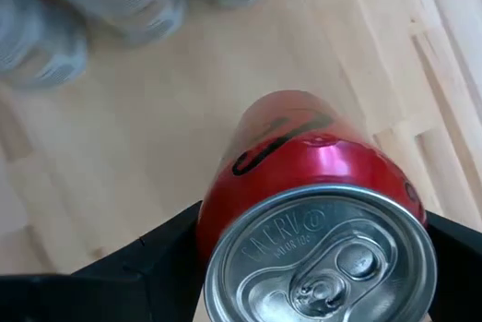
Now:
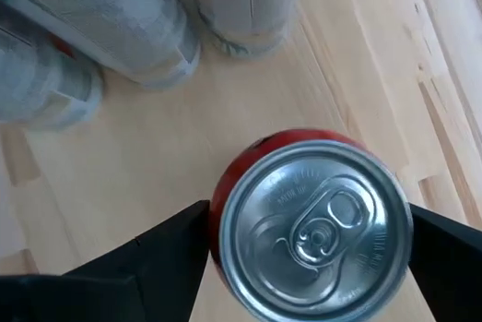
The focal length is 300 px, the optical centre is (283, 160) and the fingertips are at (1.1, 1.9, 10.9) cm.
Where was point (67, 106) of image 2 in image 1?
[52, 61]
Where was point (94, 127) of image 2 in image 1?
[83, 85]
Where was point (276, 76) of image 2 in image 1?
[266, 25]
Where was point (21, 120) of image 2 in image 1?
[4, 78]
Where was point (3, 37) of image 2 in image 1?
out of view
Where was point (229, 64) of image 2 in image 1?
[215, 11]
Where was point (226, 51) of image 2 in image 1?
out of view
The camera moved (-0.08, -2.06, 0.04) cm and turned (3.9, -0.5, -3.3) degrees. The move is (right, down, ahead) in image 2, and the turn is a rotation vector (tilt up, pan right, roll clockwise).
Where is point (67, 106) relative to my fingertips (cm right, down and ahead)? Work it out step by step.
In image 1: (52, 61)
Lens distortion: small
With the camera's turn undone = (52, 61) rotated by (-3.9, 0.5, 3.3) degrees = (66, 71)
Parallax in y = 71 - 106 = -35 px
Pixels from centre = 71 - 160 = -89 px
Depth = (focal length * move down - pixels from centre * move ahead) / parallax = (300 * (-2.06) - (-89) * 0.04) / (-35) = (-618 - (-3.56)) / (-35) = -614.44 / (-35) = 17.6 cm
Right of the camera ~ -12.9 cm
Down from the camera ~ -3.2 cm
From the fingertips = (right, down, depth) - fingertips = (-12.9, -3.2, 17.6) - (1.1, 1.9, 10.9) = (-14.0, -5.1, 6.7) cm
Is that point where the fingertips would close? no
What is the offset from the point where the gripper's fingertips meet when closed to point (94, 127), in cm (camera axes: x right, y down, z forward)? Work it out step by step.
In image 1: (83, 85)
Lens distortion: small
With the camera's turn undone = (83, 85) rotated by (-3.9, 0.5, 3.3) degrees = (94, 96)
Parallax in y = 96 - 127 = -31 px
Pixels from centre = 96 - 160 = -64 px
Depth = (focal length * move down - pixels from centre * move ahead) / parallax = (300 * (-2.06) - (-64) * 0.04) / (-31) = (-618 - (-2.56)) / (-31) = -615.44 / (-31) = 19.9 cm
Right of the camera = (x - centre x) * depth / focal length = (94 - 283) * 19.9 / 300 = -12.5 cm
Down from the camera = (y - centre y) * depth / focal length = (127 - 160) * 19.9 / 300 = -2.2 cm
From the fingertips = (right, down, depth) - fingertips = (-12.5, -2.2, 19.9) - (1.1, 1.9, 10.9) = (-13.6, -4.1, 9.0) cm
Is that point where the fingertips would close? no
